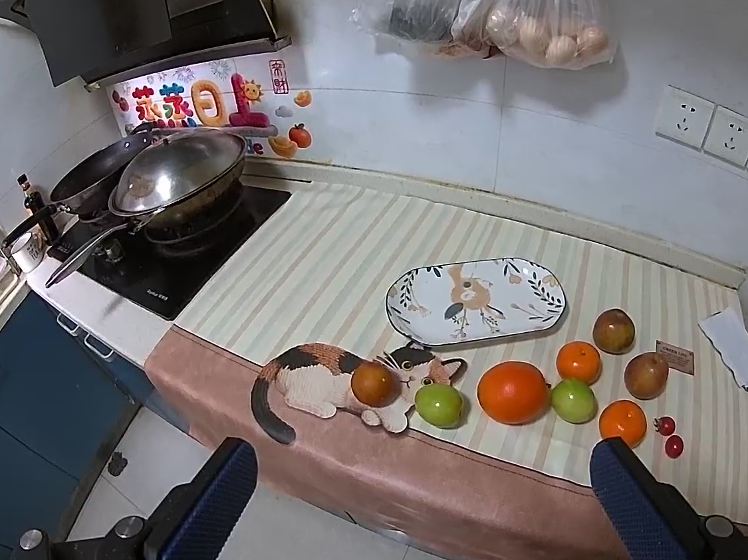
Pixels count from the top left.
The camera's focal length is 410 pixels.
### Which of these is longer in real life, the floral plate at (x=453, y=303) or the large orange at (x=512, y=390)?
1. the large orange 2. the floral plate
2.

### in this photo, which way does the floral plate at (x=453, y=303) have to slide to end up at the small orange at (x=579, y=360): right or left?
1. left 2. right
2.

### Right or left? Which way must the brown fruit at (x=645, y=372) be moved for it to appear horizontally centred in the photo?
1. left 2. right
1.

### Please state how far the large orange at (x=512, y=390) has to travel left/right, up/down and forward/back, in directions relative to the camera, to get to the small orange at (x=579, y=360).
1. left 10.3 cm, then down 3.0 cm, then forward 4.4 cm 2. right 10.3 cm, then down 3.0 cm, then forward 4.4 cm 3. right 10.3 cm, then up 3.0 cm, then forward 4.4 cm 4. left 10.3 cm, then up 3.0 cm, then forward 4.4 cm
3.

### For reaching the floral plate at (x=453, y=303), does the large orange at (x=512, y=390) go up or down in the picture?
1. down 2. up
2.

